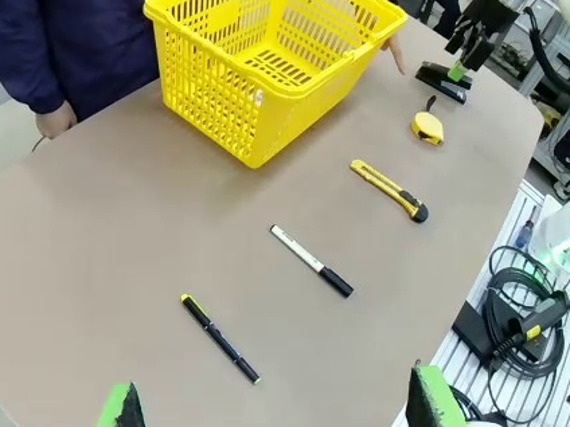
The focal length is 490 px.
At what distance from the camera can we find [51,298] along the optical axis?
51.3cm

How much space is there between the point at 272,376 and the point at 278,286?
4.68 inches

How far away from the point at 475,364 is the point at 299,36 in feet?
2.176

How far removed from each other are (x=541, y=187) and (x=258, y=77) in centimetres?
238.3

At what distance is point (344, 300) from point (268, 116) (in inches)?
9.96

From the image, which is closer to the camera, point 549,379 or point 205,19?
point 205,19

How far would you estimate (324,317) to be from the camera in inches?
23.57

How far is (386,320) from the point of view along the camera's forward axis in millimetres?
621

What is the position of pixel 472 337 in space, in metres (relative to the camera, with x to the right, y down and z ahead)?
(0.336, 0.216, 0.803)

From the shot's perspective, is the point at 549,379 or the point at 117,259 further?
the point at 549,379

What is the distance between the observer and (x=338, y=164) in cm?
75.8

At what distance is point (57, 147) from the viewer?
0.635 meters

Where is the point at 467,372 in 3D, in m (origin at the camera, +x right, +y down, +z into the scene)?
(0.320, 0.270, 0.774)

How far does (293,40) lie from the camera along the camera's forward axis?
2.829 feet

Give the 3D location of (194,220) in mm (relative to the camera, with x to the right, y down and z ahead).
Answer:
(-118, 9, 629)

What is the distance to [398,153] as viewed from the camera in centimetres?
81.7

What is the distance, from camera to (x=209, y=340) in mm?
540

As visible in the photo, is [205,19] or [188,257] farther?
[205,19]

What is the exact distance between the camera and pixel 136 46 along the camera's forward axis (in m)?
0.751

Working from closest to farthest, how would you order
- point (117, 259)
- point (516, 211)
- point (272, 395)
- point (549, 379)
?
1. point (272, 395)
2. point (117, 259)
3. point (549, 379)
4. point (516, 211)

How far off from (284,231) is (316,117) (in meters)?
0.217

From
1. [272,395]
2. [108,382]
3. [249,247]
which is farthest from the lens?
[249,247]

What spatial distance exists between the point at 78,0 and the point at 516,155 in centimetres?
86.3
